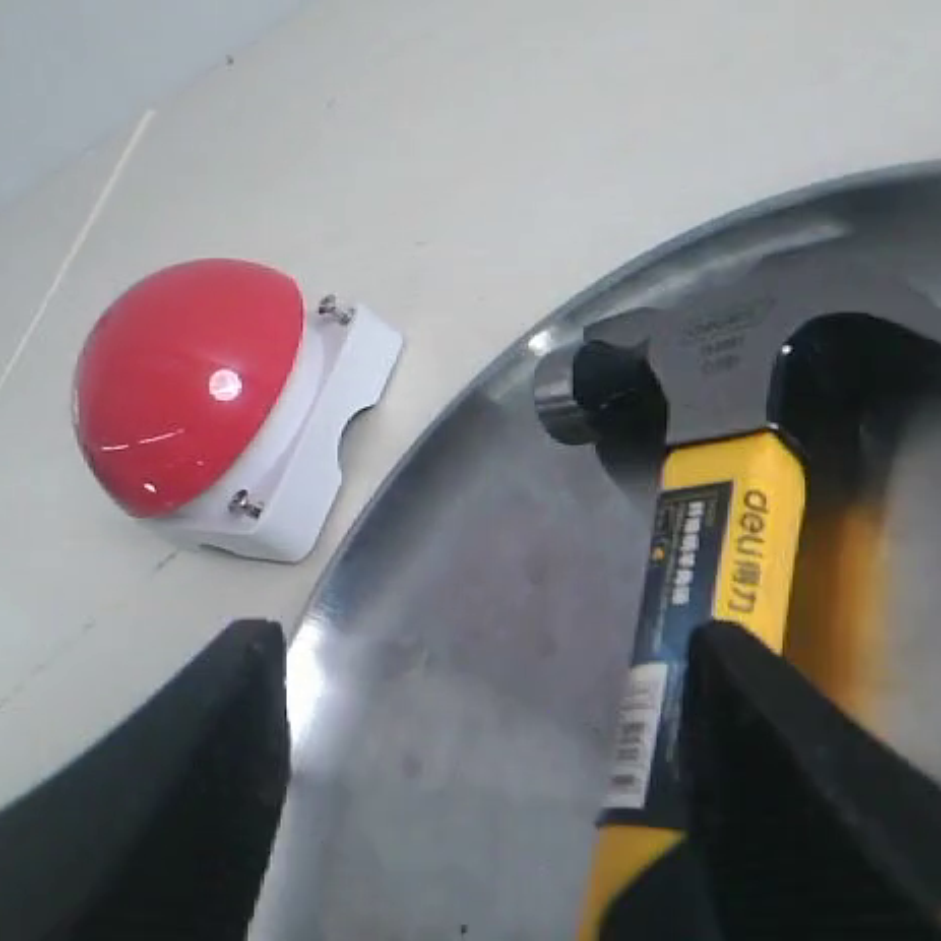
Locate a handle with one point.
[716, 555]
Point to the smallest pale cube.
smallest pale cube not visible
